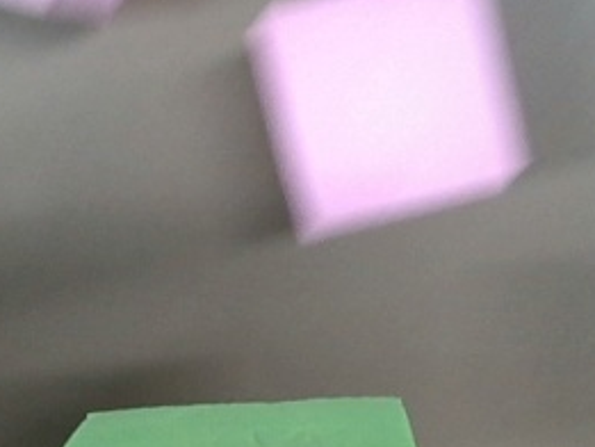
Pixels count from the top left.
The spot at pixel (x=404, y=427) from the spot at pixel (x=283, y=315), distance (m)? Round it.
~0.16 m
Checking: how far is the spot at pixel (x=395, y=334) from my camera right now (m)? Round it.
~0.31 m
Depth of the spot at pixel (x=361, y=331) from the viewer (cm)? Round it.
~32 cm
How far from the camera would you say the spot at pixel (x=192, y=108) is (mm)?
~308 mm
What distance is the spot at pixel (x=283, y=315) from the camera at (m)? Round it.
~0.32 m
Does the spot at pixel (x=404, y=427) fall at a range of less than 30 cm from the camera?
yes
